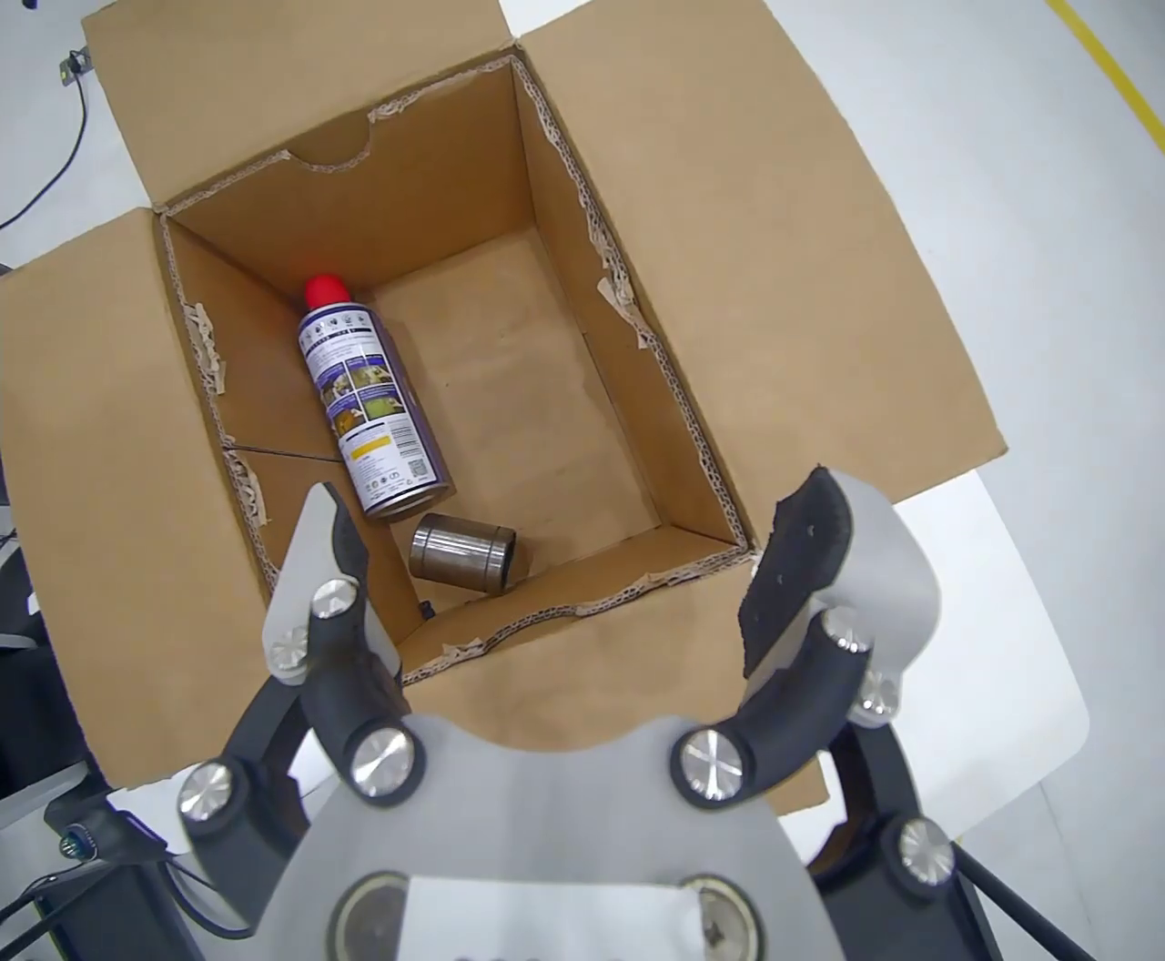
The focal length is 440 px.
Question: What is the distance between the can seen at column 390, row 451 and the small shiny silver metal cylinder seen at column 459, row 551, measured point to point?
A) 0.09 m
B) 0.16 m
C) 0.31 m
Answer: A

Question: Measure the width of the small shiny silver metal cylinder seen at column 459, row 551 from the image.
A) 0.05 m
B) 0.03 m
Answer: A

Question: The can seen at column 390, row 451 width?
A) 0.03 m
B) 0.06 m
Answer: B

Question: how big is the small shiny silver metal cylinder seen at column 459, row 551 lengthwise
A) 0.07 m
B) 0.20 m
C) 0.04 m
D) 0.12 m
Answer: A

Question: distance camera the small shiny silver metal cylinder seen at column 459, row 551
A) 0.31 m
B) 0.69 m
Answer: A

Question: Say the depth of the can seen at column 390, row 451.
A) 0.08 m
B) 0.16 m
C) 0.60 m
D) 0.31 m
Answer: D

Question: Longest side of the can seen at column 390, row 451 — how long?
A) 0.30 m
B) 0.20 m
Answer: B

